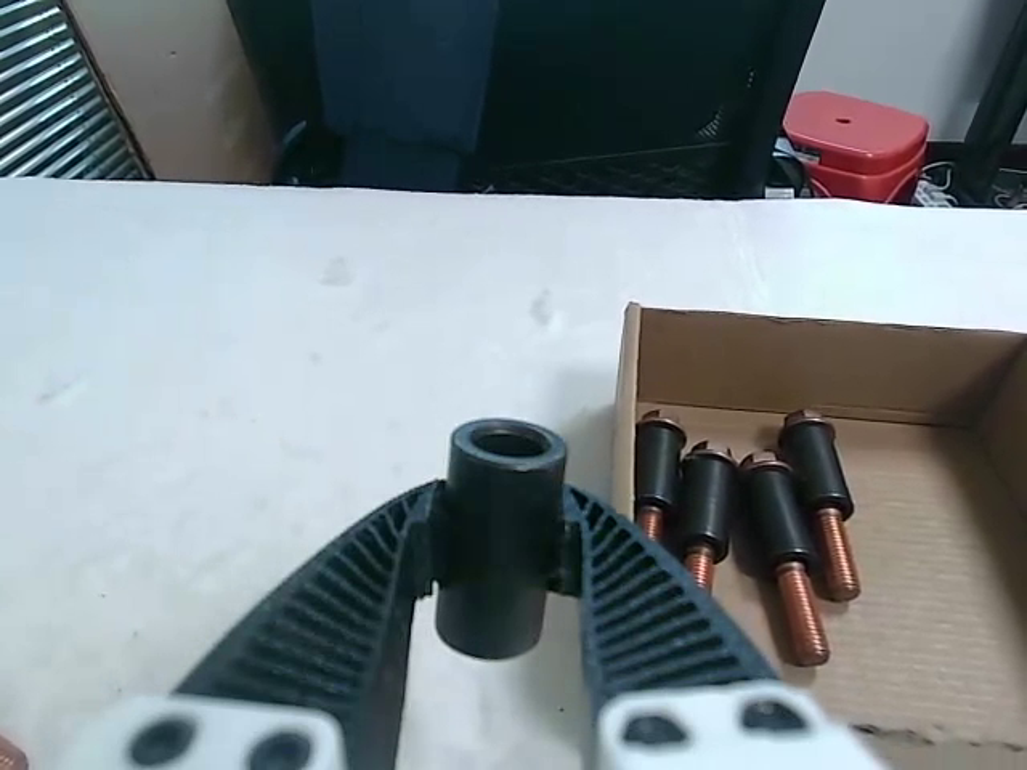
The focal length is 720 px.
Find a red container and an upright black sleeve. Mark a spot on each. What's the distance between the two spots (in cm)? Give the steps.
Red container: at (859, 138), depth ≈ 124.5 cm
Upright black sleeve: at (501, 480), depth ≈ 12.1 cm
Gap across the image ≈ 72.0 cm
Depth gap = 124.5 - 12.1 = 112.4 cm
Distance = sqrt(gap across the image^2 + depth gap^2) = sqrt(72.0^2 + 112.4^2) = 133.5 cm
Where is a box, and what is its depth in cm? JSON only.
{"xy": [803, 360], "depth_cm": 27.7}
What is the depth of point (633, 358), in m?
0.243
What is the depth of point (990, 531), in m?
0.251
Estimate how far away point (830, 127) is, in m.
1.277
